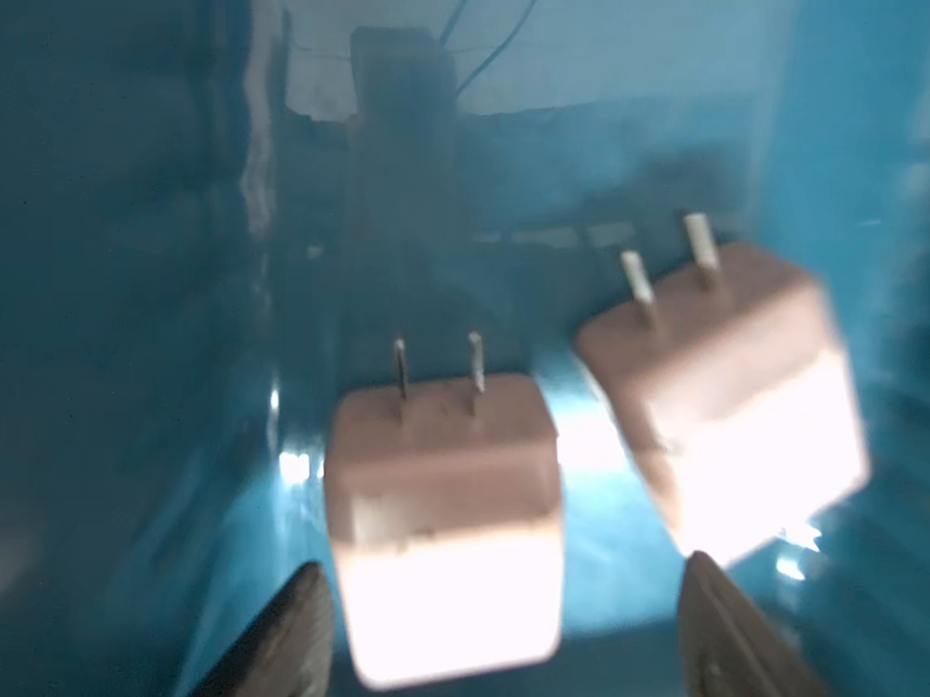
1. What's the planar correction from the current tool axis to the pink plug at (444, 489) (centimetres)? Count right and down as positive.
(-1.0, -1.6)
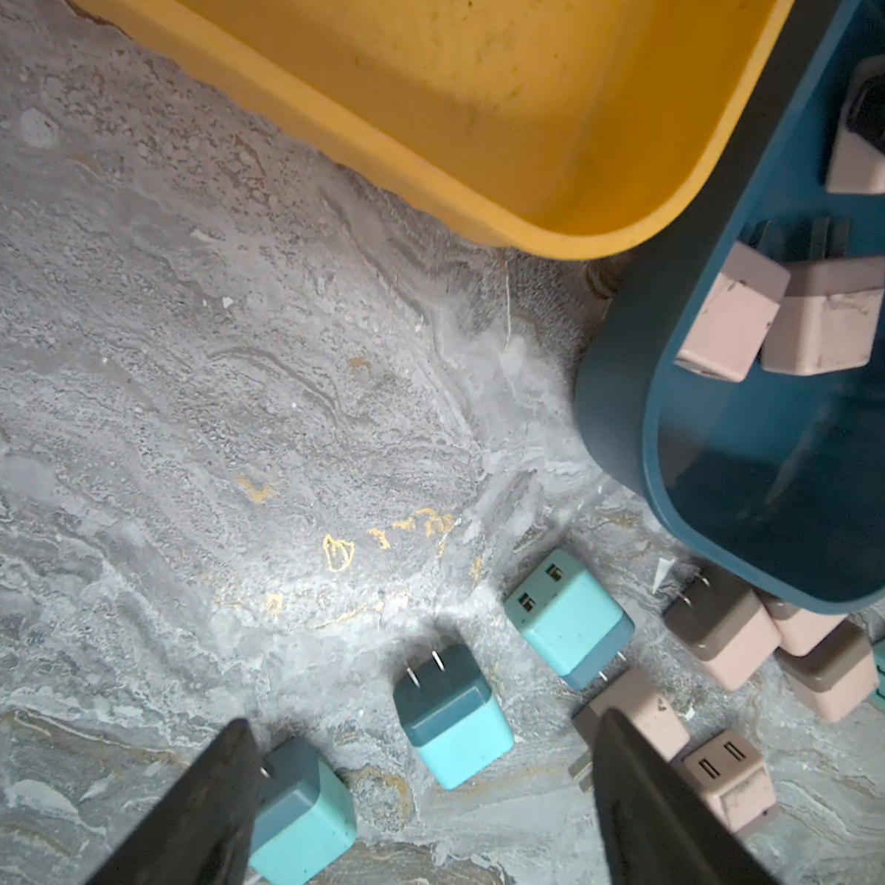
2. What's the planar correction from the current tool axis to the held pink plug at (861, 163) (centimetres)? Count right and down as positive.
(17.9, -9.5)
